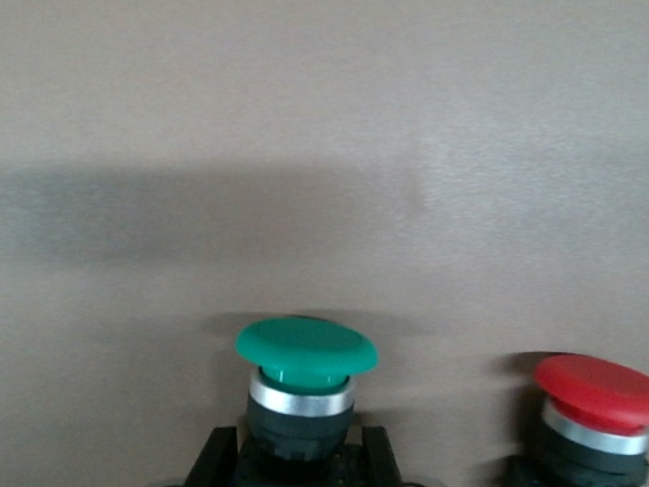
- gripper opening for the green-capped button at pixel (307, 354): 36mm
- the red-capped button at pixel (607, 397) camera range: 134mm
